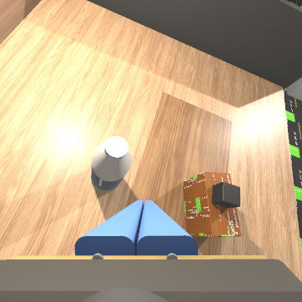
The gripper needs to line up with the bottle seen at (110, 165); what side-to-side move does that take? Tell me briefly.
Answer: Just about 5 centimetres left.
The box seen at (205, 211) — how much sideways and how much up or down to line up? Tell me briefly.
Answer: Just 10 centimetres right and 8 centimetres down.
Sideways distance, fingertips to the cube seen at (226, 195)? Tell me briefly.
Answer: 13 centimetres right.
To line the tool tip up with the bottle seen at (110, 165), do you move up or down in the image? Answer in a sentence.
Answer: Shift up.
